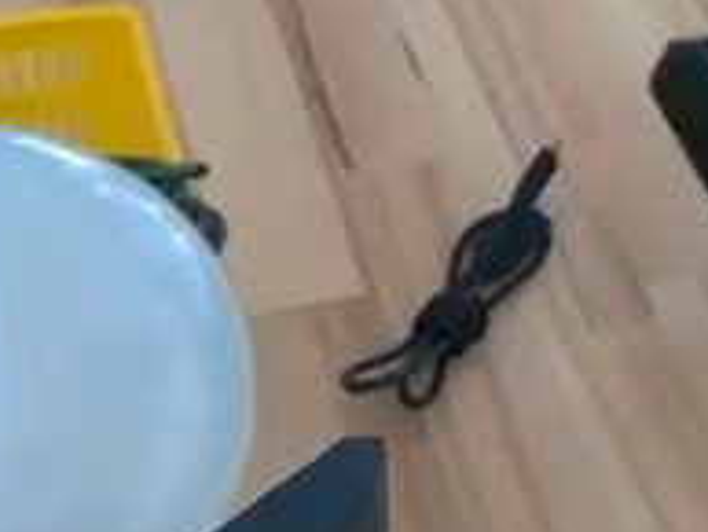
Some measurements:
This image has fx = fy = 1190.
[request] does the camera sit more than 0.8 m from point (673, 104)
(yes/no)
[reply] No.
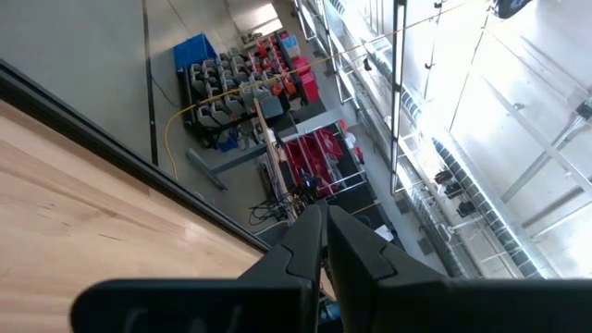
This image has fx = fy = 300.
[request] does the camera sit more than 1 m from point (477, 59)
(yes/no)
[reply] Yes.
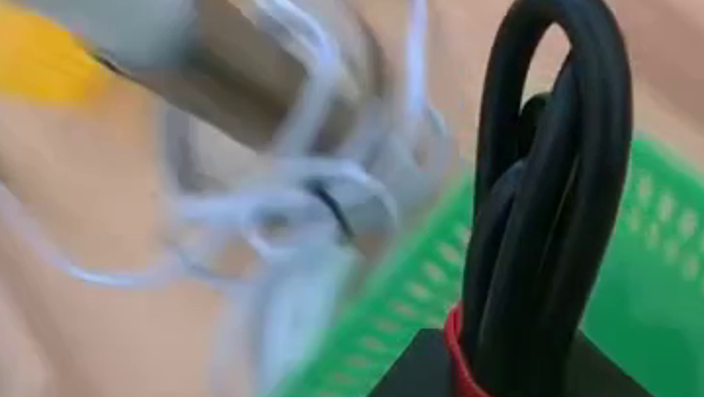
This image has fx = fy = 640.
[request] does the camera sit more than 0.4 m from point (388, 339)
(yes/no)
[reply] No.
